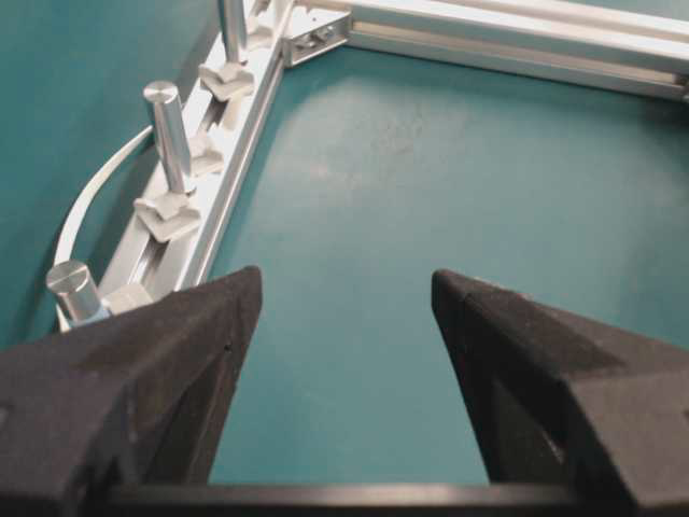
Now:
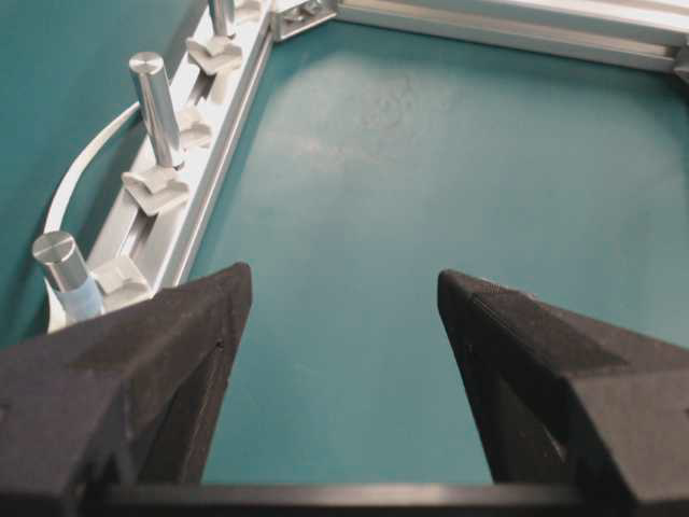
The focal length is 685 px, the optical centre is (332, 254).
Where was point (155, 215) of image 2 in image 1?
[167, 242]
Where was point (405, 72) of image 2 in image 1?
[414, 98]
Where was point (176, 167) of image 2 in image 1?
[187, 193]
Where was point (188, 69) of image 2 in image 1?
[201, 95]
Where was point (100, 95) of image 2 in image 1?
[111, 121]
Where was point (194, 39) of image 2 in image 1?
[206, 65]
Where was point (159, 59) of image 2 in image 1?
[174, 88]
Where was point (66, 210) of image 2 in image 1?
[76, 239]
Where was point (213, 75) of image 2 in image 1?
[225, 102]
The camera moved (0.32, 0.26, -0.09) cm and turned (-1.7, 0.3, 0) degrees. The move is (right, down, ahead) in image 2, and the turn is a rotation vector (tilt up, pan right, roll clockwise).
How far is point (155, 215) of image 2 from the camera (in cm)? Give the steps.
Same point in image 1: (167, 242)
Lens distortion: small
With the camera's turn undone = (167, 242) rotated by (1.7, -0.3, 0) degrees = (163, 222)
Shift in x = 163 - 155 = 8 px, too small to triangulate
Estimated depth ≈ 27.6 cm
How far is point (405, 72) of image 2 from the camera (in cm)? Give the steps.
Same point in image 1: (414, 98)
Lens distortion: small
With the camera's turn undone = (414, 98) rotated by (1.7, -0.3, 0) degrees = (411, 77)
Shift in x = 411 - 405 = 6 px, too small to triangulate
Estimated depth ≈ 36.2 cm
